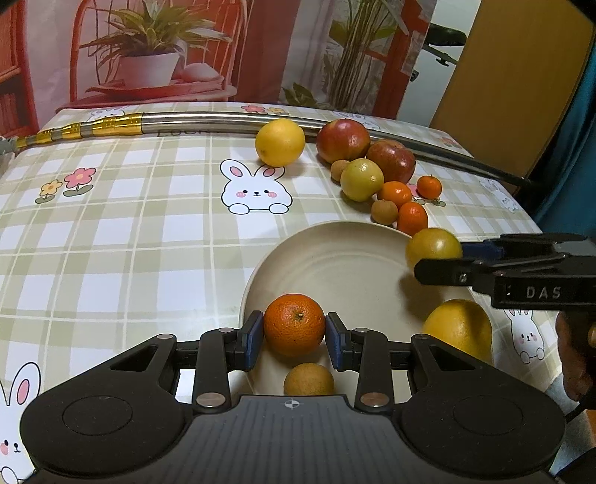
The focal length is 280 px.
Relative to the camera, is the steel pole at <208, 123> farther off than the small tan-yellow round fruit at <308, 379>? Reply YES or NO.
YES.
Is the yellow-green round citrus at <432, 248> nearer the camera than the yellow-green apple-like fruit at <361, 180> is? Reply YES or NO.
YES.
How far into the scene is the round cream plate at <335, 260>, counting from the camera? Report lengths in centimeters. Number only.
22.5
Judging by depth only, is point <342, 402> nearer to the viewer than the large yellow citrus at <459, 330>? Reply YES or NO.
YES.
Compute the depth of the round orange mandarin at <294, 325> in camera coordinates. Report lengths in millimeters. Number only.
143
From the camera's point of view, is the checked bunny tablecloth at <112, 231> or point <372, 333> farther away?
checked bunny tablecloth at <112, 231>
